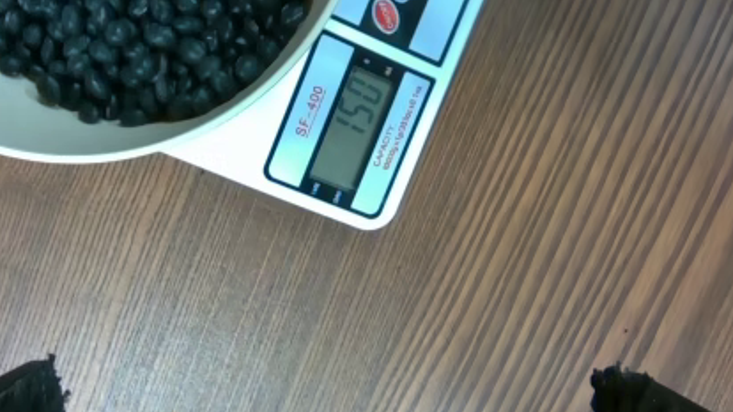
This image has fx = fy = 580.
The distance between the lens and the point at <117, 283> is 26.7 cm.
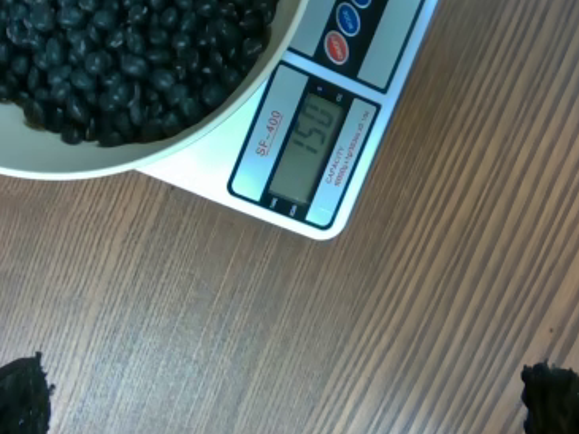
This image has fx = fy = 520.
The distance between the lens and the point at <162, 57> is 20.2 cm.
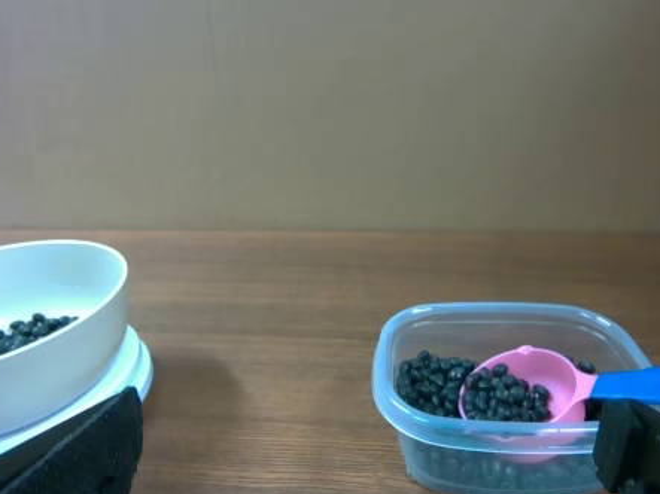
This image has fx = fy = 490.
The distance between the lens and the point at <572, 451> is 22.4 cm.
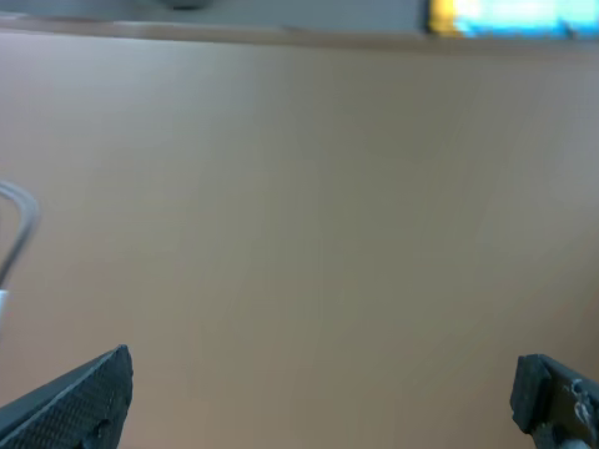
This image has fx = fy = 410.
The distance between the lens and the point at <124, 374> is 9.4 cm.
